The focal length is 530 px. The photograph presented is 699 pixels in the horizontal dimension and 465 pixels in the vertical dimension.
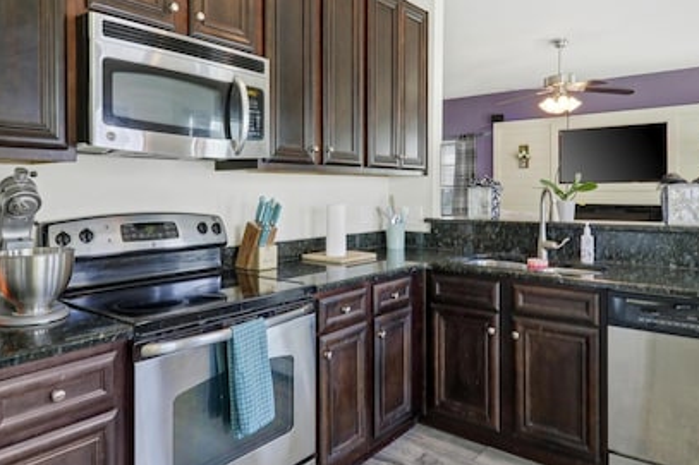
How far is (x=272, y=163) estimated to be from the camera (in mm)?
2258

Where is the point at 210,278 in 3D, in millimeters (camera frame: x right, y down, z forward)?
(-588, 190, 2212)

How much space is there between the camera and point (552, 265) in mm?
2781

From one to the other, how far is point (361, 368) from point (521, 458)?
3.00ft

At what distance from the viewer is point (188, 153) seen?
186 cm

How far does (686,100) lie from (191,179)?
666 cm

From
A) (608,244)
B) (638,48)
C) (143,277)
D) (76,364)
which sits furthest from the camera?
(638,48)

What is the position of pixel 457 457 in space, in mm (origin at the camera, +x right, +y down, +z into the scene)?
(511, 1064, 2640)

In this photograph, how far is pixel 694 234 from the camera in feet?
8.51

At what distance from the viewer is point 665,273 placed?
250cm

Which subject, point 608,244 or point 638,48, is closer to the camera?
point 608,244

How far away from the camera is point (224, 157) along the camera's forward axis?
6.56 feet

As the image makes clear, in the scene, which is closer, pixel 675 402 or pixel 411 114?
pixel 675 402

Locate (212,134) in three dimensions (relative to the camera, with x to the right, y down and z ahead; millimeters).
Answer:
(-521, -373, 1938)

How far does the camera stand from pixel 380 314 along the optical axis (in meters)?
2.50

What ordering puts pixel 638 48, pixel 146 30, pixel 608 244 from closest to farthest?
1. pixel 146 30
2. pixel 608 244
3. pixel 638 48

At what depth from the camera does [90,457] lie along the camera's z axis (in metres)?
1.41

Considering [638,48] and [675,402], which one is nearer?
[675,402]

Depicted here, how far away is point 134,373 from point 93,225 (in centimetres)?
70

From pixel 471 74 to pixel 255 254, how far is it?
17.4 feet

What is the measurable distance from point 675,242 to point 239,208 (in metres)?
2.14

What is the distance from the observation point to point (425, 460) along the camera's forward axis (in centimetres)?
261

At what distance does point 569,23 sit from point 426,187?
2.56m
